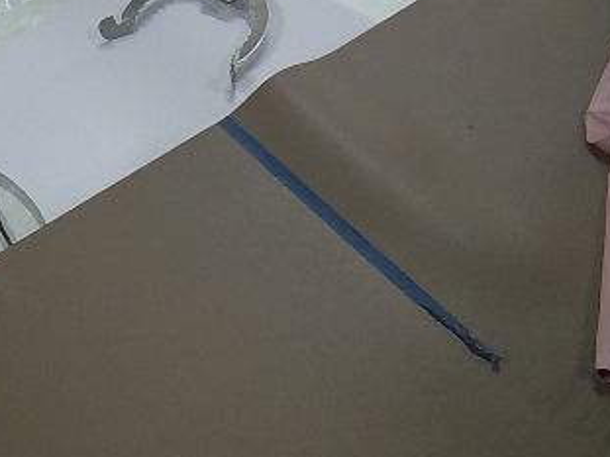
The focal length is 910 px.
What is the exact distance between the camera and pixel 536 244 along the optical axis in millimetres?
571

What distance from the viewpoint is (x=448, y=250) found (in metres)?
0.567

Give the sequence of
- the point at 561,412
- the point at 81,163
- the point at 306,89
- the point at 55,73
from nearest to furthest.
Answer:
the point at 561,412
the point at 306,89
the point at 81,163
the point at 55,73

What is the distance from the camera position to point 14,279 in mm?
551

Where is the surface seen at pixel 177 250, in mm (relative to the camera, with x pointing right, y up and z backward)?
(-79, -13, -566)

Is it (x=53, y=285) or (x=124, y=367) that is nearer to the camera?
(x=124, y=367)

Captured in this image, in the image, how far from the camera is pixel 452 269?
22.01 inches

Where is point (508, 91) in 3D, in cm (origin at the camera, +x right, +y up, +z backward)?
(13.9, 9.3, -65.2)

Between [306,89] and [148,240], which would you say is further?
[306,89]

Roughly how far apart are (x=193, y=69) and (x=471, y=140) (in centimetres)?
28.8

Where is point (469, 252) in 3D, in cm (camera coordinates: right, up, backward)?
(10.0, -1.5, -56.7)

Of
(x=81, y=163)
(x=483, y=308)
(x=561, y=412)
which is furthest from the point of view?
(x=81, y=163)

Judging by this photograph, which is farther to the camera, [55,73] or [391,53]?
[55,73]

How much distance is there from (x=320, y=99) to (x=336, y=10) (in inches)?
9.08

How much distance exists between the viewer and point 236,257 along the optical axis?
0.563 m

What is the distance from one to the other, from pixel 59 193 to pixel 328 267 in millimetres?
272

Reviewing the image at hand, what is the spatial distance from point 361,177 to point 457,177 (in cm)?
6.1

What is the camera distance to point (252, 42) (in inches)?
31.74

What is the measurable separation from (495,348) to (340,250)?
110mm

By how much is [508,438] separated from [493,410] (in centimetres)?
1.7

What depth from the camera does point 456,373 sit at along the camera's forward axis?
0.515 metres

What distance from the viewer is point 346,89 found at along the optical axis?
0.653m

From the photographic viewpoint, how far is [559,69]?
2.182 ft
